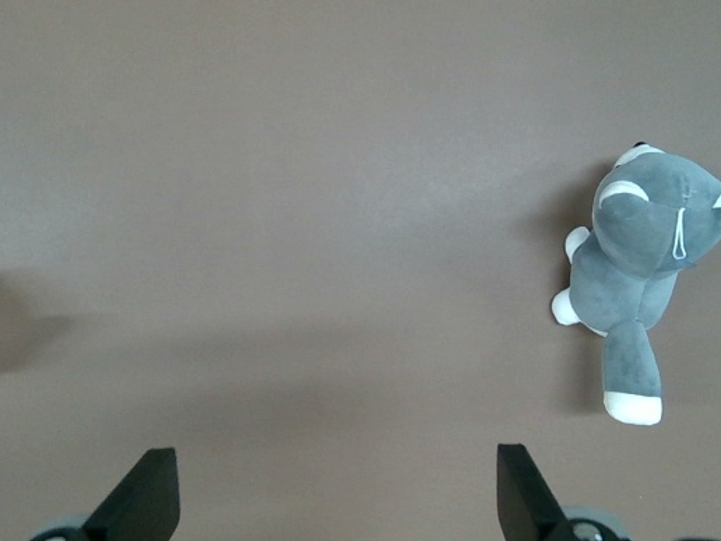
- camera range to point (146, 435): 64.0 cm.
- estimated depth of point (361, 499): 63.7 cm.
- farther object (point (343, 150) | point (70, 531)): Point (343, 150).
